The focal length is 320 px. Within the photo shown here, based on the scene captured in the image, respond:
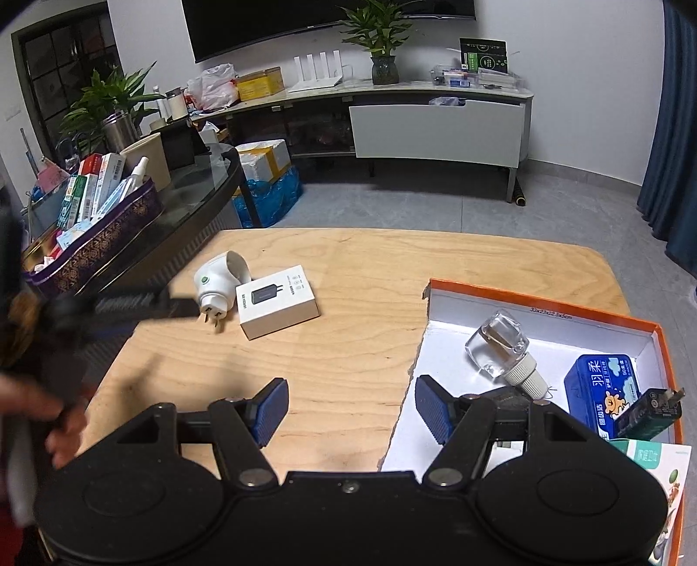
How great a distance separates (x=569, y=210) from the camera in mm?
1094

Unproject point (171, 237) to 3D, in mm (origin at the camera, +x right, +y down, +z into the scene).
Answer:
(-242, -93, 388)

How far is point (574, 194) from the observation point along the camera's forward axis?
3.841 feet

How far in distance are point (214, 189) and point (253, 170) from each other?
67.2cm

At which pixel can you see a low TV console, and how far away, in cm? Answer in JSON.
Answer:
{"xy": [436, 126], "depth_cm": 96.4}

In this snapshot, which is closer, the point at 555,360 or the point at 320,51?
the point at 555,360

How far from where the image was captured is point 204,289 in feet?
1.046

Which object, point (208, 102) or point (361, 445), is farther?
point (208, 102)

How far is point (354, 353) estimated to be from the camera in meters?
0.288

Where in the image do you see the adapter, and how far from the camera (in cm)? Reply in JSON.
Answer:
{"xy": [218, 279], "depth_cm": 32.2}

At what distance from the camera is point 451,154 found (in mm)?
1026

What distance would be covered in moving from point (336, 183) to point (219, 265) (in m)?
1.186

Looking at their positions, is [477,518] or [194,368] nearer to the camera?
[477,518]

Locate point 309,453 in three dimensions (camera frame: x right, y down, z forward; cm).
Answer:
(-3.0, 11.2, 22.7)

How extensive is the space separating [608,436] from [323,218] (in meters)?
1.163

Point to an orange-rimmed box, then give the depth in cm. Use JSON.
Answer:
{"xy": [540, 305], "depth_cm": 23.8}

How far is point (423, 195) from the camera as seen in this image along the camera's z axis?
1.240 m

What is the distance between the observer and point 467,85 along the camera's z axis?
3.028 feet

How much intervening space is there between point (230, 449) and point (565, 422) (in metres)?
0.086

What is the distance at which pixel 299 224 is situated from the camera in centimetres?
119.8

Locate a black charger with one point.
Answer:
(649, 412)

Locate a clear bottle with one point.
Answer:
(497, 344)

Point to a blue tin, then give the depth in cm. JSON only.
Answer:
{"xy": [603, 388], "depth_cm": 18.3}
